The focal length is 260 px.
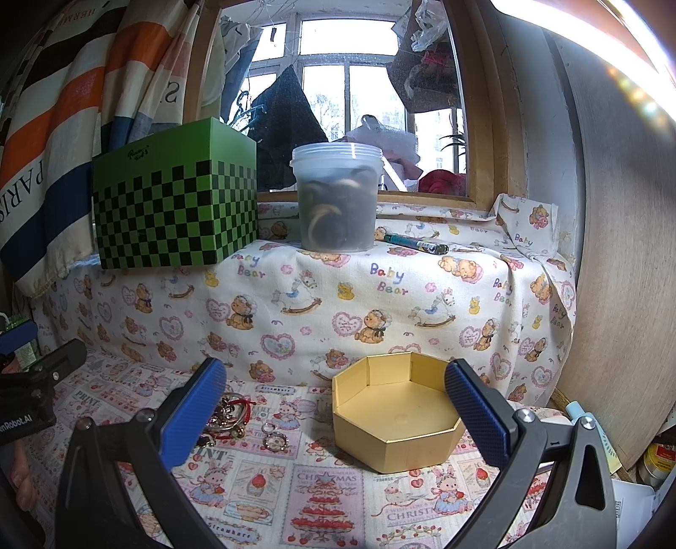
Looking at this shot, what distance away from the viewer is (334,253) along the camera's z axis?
9.39 inches

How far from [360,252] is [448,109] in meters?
1.58

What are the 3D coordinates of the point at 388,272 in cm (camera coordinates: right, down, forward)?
(4.6, -1.1, 22.5)

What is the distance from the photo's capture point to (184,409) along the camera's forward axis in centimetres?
6.7

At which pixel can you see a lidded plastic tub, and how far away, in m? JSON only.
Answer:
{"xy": [337, 197], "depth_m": 0.229}

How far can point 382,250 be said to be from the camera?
0.824 feet

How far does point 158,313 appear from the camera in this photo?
0.25 metres

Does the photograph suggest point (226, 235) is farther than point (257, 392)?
No

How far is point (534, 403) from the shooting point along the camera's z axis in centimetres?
25.9

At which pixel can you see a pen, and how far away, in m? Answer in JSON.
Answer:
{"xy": [416, 244], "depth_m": 0.257}

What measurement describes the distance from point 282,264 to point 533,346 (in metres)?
0.32

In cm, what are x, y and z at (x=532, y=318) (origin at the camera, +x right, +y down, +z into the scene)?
(23.0, 3.9, 23.8)

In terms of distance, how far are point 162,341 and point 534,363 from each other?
482 millimetres

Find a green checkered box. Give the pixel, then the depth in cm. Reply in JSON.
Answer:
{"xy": [175, 211], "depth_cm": 19.4}

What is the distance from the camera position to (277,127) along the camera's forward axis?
22.06 inches

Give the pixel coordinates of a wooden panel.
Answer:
(621, 296)

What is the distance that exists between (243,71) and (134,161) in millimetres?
653

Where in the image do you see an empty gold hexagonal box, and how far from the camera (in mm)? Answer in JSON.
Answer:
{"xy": [395, 416], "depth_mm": 214}

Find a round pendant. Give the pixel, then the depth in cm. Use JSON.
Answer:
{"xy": [273, 441], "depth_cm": 18.9}

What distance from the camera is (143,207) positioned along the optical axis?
0.19 meters

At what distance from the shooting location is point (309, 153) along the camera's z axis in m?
0.22

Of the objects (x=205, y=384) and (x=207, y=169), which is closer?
(x=205, y=384)

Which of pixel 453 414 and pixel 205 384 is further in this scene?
pixel 453 414
